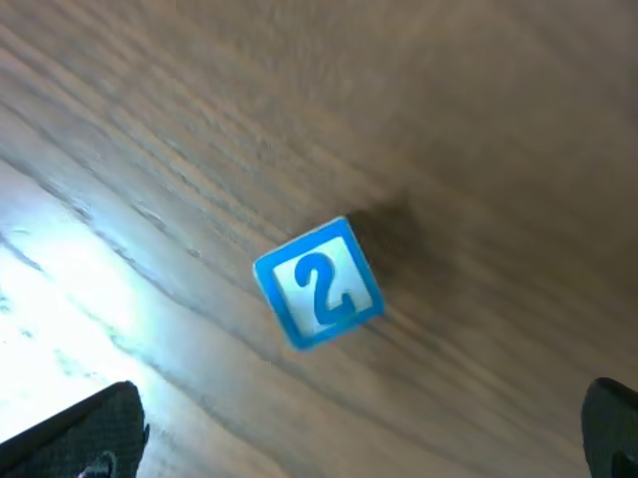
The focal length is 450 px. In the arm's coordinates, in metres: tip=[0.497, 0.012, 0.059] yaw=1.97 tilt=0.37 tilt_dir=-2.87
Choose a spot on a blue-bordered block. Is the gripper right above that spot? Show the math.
Blue-bordered block: at (313, 274)
Where the gripper would land: (345, 335)
Offset right in the picture ≈ -0.010 m
Offset up in the picture ≈ 0.026 m
Picture right, in the arm's axes = (cos(yaw), sin(yaw)) = (cos(1.97), sin(1.97)) = (-0.389, 0.921)
Picture up, in the arm's axes = (-sin(yaw), cos(yaw)) = (-0.921, -0.389)
Move = offset right * picture right + offset up * picture up = -0.010 * (-0.389, 0.921) + 0.026 * (-0.921, -0.389) = (-0.020, -0.019) m
Goal = tip + move = (0.497, 0.012) + (-0.020, -0.019) = (0.477, -0.007) m
Distance to move = sqrt((-0.020)^2 + (-0.019)^2) = 0.028 m
Lined up (within 0.02 m)? 0.028 >= 0.02, so no
